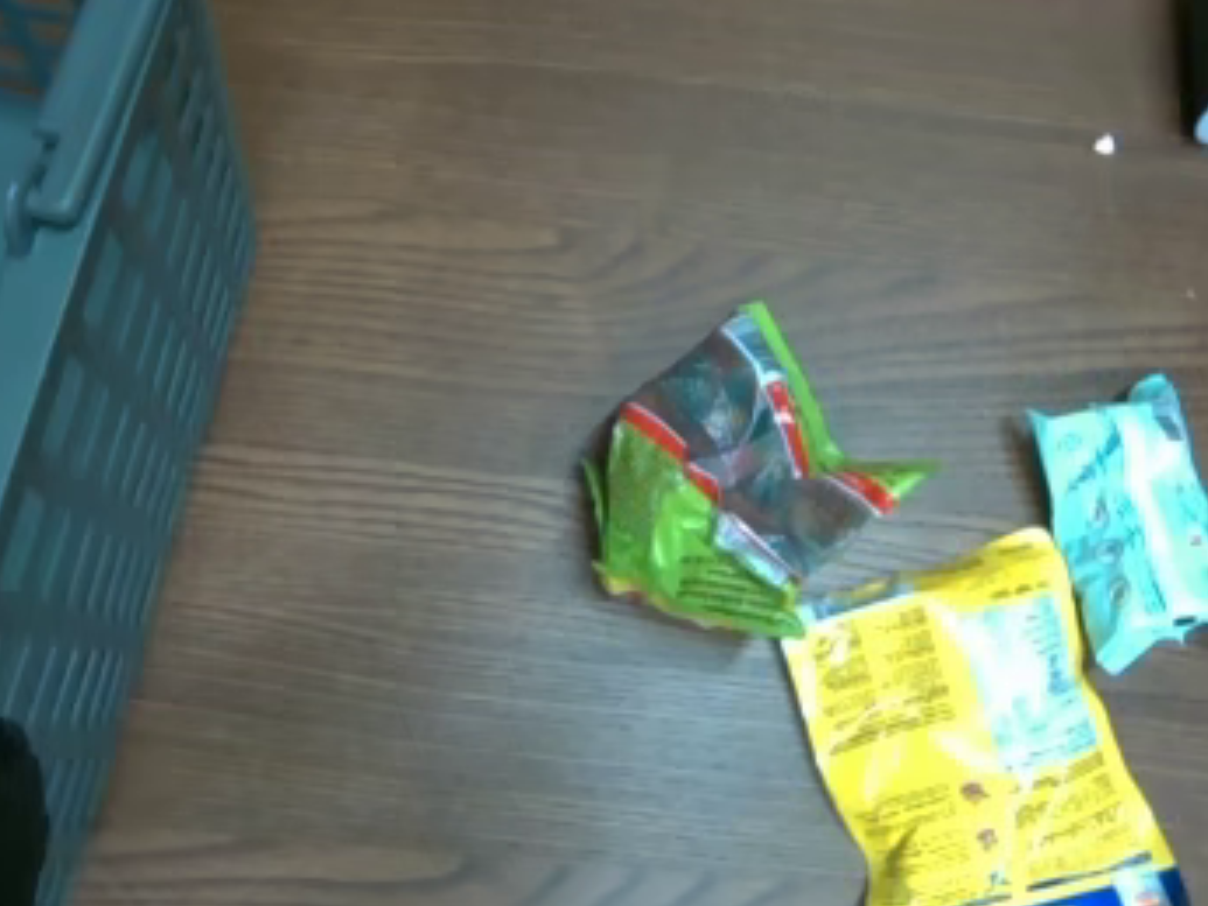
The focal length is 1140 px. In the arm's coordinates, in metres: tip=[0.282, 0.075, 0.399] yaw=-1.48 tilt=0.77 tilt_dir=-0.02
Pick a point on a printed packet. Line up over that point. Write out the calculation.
Printed packet: at (733, 498)
Going straight down, the gripper lands at: (519, 748)
Offset right in the image: about 0.083 m
Offset up in the image: about 0.101 m
Image right, in the arm's axes = (cos(yaw), sin(yaw)) = (cos(-1.48), sin(-1.48)) = (0.091, -0.996)
Image up, in the arm's axes = (-sin(yaw), cos(yaw)) = (0.996, 0.091)
Move = offset right * image right + offset up * image up = 0.083 * (0.091, -0.996) + 0.101 * (0.996, 0.091) = (0.108, -0.073) m
Goal = tip + move = (0.282, 0.075) + (0.108, -0.073) = (0.390, 0.002) m
Distance to move = sqrt(0.108^2 + (-0.073)^2) = 0.130 m
Lined up already (within 0.02 m)? 0.130 >= 0.02, so no
